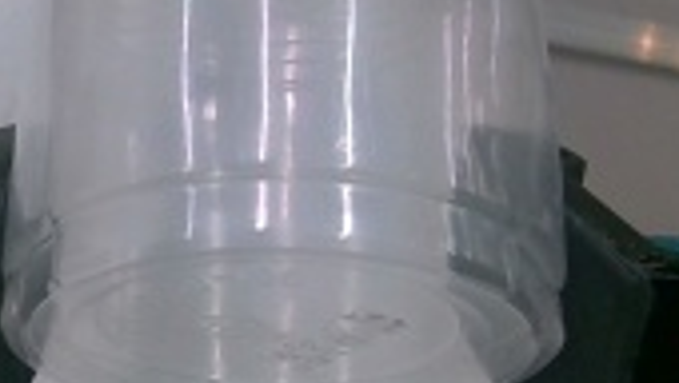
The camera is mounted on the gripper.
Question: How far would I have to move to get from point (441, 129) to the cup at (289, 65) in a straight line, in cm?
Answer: 1.5 cm or so.

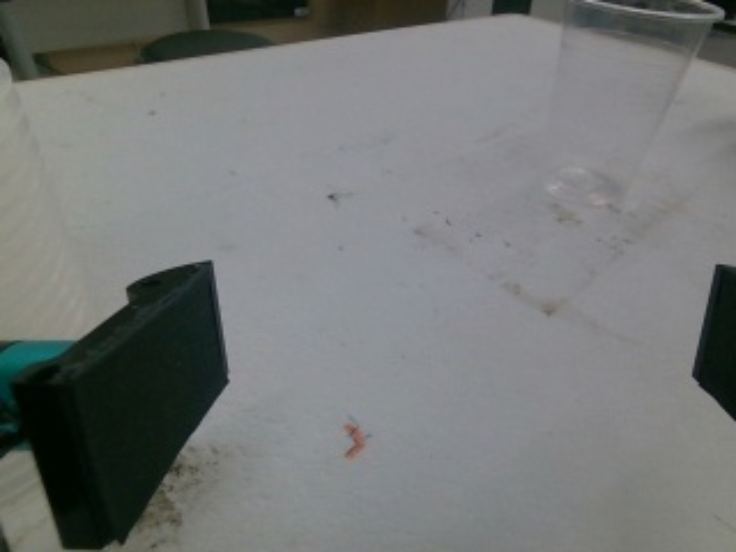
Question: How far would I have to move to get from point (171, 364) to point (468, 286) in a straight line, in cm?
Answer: 14.1 cm or so.

